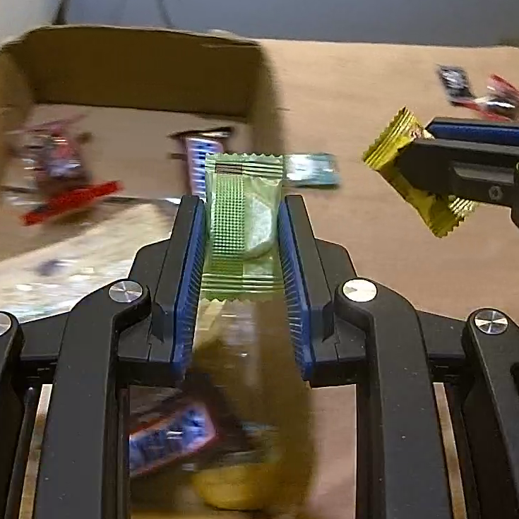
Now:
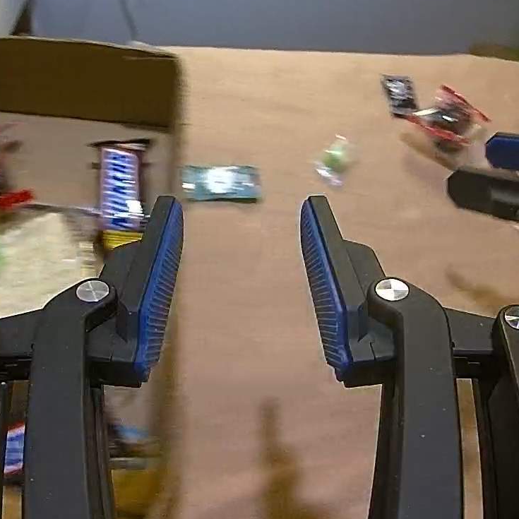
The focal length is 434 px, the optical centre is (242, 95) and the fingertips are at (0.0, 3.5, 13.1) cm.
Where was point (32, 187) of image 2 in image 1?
[117, 178]
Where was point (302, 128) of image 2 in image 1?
[369, 116]
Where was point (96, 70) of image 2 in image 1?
[171, 58]
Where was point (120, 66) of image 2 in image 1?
[198, 54]
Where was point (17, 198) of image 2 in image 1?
[100, 191]
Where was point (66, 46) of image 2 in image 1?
[141, 35]
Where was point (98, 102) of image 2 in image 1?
[172, 92]
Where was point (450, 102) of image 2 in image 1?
[502, 89]
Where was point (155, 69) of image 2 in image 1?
[236, 57]
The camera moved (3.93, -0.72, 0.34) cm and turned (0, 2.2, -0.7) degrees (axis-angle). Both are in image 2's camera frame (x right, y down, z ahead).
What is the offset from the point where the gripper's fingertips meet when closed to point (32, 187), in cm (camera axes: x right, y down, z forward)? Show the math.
Same point in image 1: (117, 178)
Lens distortion: too large to triangulate
Depth ≈ 23.6 cm
Right of the camera ≈ -12.6 cm
Down from the camera ≈ 5.6 cm
Offset = (right, down, depth) - fingertips = (-12.6, 5.6, 23.6) - (0.0, 3.5, 13.1) = (-12.6, 2.1, 10.5) cm
Is that point where the fingertips would close? no
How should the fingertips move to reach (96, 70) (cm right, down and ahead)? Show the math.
Same point in image 1: (171, 58)
Lens distortion: too large to triangulate
Depth ≈ 26.3 cm
Right of the camera ≈ -9.2 cm
Down from the camera ≈ -1.6 cm
Offset = (right, down, depth) - fingertips = (-9.2, -1.6, 26.3) - (0.0, 3.5, 13.1) = (-9.2, -5.1, 13.2) cm
Is that point where the fingertips would close? no
